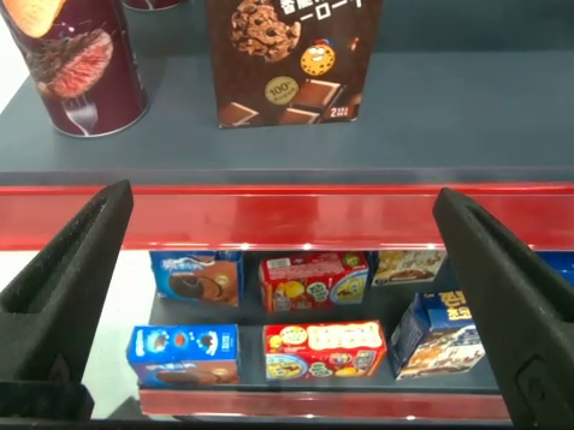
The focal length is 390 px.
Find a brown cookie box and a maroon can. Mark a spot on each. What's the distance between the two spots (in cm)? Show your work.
Brown cookie box: at (264, 36), depth ≈ 20.0 cm
Maroon can: at (71, 35), depth ≈ 19.6 cm
Gap across the image ≈ 9.7 cm
Depth gap = 20.0 − 19.6 = 0.4 cm
Distance = √(gap across the image² + depth gap²) = √(9.7² + 0.4²) = 9.7 cm
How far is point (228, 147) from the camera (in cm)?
23.1
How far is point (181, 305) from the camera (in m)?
0.582
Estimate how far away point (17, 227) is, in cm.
24.2
